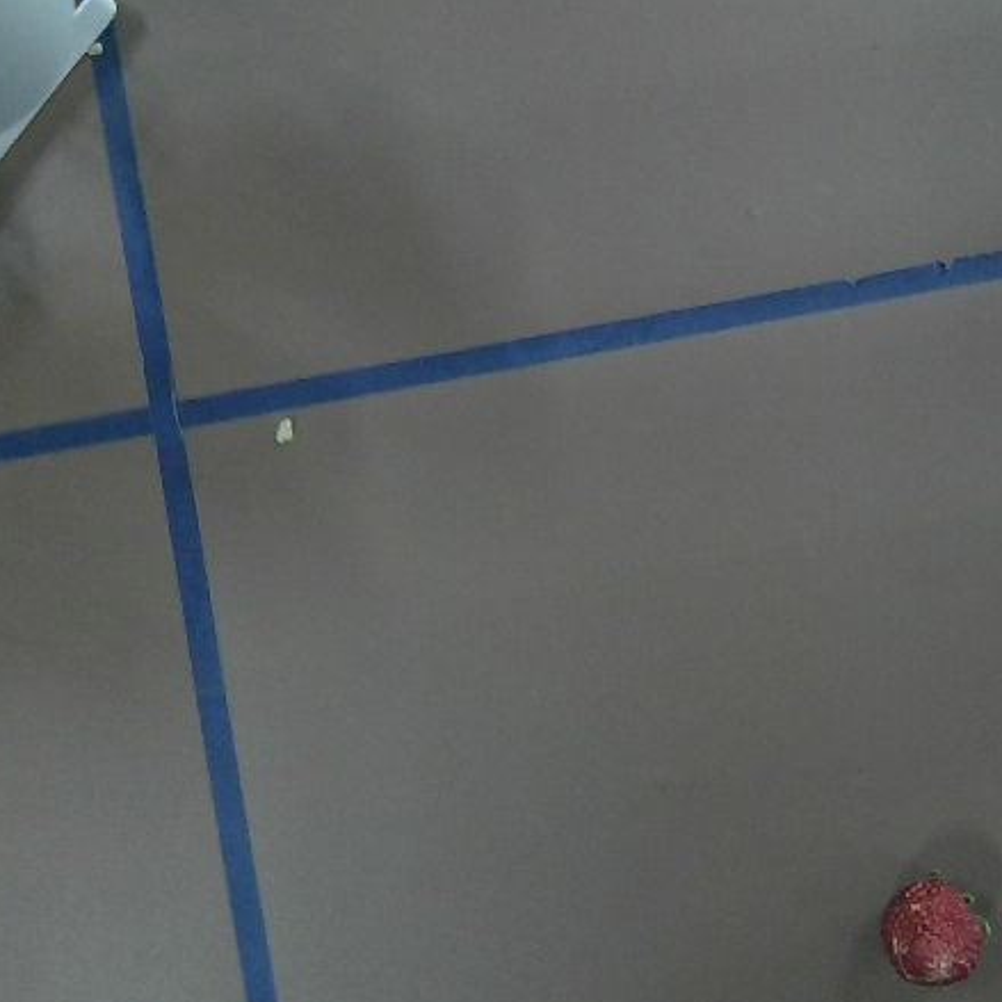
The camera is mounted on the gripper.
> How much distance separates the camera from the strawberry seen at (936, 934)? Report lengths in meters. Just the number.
0.320
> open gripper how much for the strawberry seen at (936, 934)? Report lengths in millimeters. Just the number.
29
